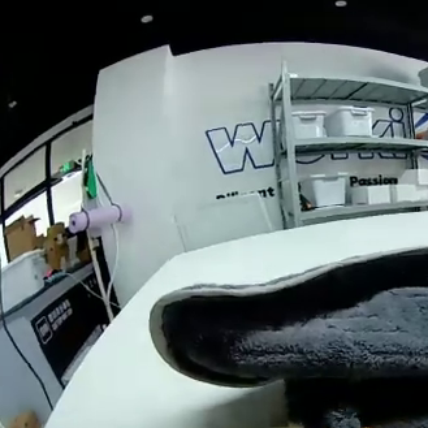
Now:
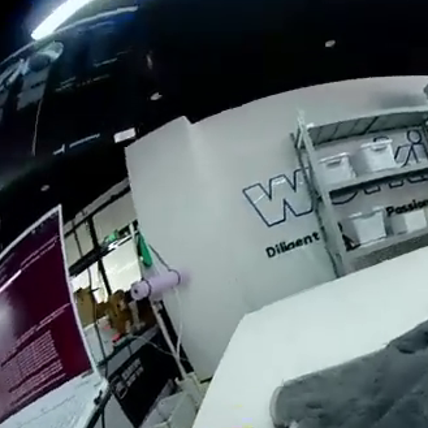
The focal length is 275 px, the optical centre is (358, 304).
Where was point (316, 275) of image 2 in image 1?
[265, 229]
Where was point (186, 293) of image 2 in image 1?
[127, 233]
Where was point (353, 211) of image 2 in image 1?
[316, 172]
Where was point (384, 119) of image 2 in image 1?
[371, 88]
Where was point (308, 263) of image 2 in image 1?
[259, 217]
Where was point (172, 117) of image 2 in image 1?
[155, 45]
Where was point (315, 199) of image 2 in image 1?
[279, 154]
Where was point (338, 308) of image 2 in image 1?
[286, 254]
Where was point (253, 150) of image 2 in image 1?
[228, 92]
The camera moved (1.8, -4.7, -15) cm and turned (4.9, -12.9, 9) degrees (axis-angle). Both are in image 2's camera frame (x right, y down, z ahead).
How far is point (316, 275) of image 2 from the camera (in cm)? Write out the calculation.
Match in image 1: (265, 229)
Lens distortion: too large to triangulate
Estimated depth ≈ 144.3 cm
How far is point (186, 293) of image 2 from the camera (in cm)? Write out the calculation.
Match in image 1: (127, 233)
Lens distortion: too large to triangulate
Estimated depth ≈ 213.6 cm
